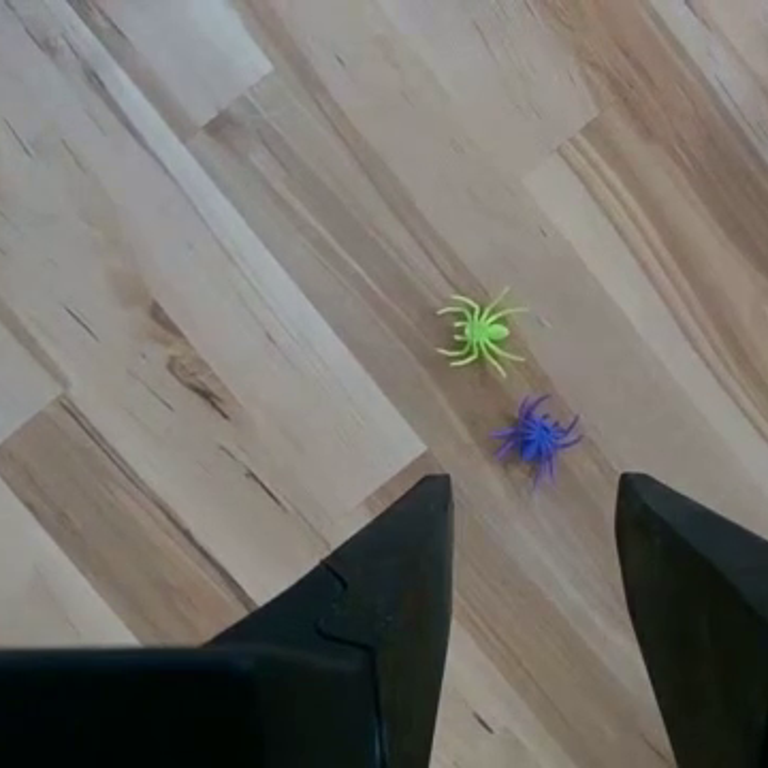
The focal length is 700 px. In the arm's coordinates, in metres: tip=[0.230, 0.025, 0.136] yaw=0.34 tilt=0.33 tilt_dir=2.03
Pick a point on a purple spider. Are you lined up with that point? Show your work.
Purple spider: at (534, 436)
Going straight down, the gripper lands at: (523, 421)
Error right in the picture: about 0.004 m
Error up in the picture: about -0.006 m
Picture right, in the arm's axes = (cos(yaw), sin(yaw)) = (cos(0.34), sin(0.34)) = (0.943, 0.333)
Picture up, in the arm's axes = (-sin(yaw), cos(yaw)) = (-0.333, 0.943)
Move = error right * picture right + error up * picture up = 0.004 * (0.943, 0.333) + (-0.006) * (-0.333, 0.943) = (0.006, -0.004) m
New position = tip + move = (0.230, 0.025) + (0.006, -0.004) = (0.236, 0.021) m
Length of the move = sqrt(0.006^2 + (-0.004)^2) = 0.007 m
Lined up (within 0.02 m)? 0.007 < 0.02, so yes
